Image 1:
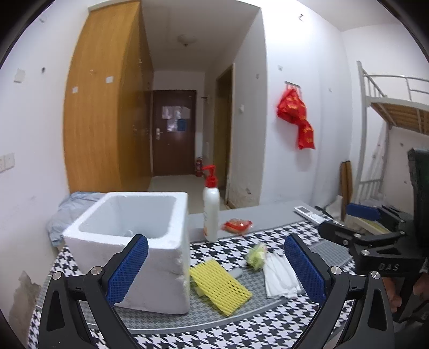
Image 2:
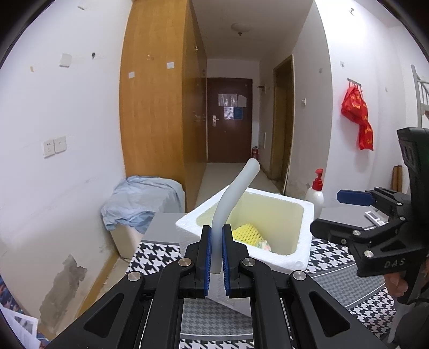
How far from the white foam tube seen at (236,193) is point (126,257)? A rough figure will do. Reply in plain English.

Approximately 142 centimeters.

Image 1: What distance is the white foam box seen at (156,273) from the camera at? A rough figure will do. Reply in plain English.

Maybe 17 centimeters.

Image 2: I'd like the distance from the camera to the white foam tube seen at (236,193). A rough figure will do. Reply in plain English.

13 centimeters, roughly.

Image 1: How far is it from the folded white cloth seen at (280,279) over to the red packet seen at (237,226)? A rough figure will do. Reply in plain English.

Estimated: 21 centimeters.

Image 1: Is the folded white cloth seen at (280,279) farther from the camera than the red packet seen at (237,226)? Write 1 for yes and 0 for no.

0

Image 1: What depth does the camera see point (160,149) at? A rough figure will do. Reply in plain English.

363 centimeters, roughly.

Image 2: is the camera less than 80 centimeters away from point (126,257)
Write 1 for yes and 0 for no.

0

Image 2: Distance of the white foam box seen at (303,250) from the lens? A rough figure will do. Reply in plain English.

Looks like 17 centimeters.

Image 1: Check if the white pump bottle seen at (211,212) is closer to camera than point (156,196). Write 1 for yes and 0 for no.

0

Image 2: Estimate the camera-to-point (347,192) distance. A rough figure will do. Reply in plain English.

The depth is 17 centimeters.

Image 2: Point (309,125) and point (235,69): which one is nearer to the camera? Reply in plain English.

Point (309,125).

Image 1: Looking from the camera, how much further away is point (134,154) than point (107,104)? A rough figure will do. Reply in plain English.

My estimate is 83 centimeters.

